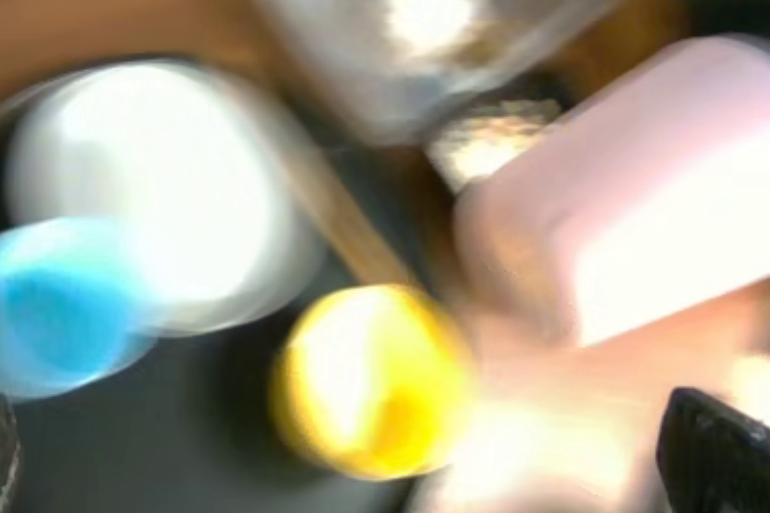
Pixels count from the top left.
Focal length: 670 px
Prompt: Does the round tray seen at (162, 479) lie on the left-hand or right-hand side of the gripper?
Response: That's left.

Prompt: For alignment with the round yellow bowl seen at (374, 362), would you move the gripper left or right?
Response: Right, judging by the image.

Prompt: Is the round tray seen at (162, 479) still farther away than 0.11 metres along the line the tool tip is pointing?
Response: yep

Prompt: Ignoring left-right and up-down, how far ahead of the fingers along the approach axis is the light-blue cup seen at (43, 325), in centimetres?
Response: 16.5 centimetres more.

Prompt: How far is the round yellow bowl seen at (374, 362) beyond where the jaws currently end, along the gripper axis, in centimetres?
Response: 29.9 centimetres ahead.

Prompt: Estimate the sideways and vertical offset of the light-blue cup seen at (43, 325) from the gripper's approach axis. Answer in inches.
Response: Aligning the claw with the light-blue cup seen at (43, 325) in the end effector's frame takes 5.2 inches to the left and 4.3 inches down.

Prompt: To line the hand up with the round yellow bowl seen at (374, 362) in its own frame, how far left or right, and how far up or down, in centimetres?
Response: Move 2.3 centimetres to the right and 24.3 centimetres down.

